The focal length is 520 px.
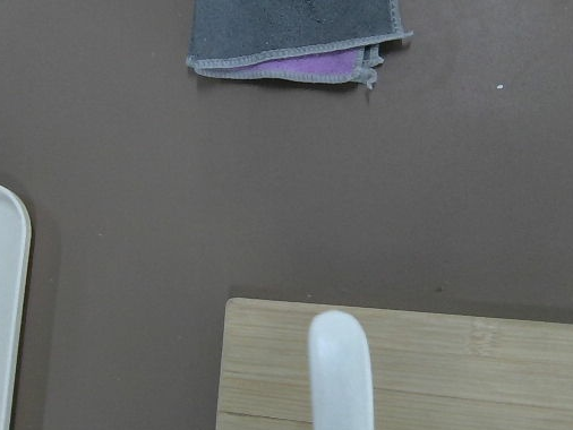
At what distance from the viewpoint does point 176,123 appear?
343 mm

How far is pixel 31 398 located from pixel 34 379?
0.49 inches

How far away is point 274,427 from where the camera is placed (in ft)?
0.957

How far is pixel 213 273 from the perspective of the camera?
12.88 inches

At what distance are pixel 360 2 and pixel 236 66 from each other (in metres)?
0.085

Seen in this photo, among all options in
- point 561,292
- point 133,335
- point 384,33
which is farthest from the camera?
point 133,335

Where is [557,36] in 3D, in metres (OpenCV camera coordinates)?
(0.156, -0.103, 0.298)

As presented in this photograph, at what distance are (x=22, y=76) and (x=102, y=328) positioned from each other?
186 millimetres

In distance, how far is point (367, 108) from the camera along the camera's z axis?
1.042 ft

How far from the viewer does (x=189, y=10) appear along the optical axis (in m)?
0.350

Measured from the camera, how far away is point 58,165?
0.358m

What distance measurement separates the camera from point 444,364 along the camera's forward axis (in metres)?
0.277

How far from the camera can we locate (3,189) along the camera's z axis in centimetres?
35.4

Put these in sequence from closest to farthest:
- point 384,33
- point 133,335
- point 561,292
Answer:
point 561,292
point 384,33
point 133,335

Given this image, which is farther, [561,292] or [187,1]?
[187,1]

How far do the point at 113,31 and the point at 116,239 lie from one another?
14.2cm

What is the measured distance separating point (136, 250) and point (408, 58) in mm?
208

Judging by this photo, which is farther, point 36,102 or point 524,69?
point 36,102

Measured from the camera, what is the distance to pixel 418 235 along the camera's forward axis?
0.303 meters

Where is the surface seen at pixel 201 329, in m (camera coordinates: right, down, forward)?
(-0.053, 0.071, 0.325)

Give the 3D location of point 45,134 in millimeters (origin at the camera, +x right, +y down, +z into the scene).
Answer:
(-165, -55, 362)

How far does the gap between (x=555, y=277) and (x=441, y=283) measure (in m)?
0.061

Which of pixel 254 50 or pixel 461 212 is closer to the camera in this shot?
pixel 461 212
